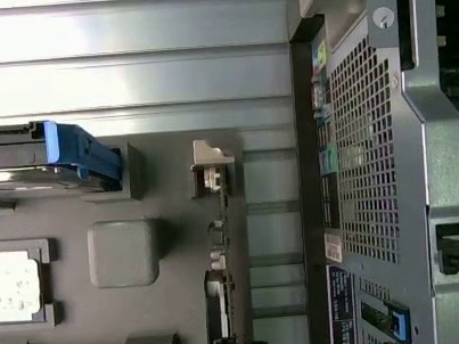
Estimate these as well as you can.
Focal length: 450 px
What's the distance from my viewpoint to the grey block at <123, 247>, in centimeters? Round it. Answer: 19 cm
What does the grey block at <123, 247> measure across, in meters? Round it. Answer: 0.03 m
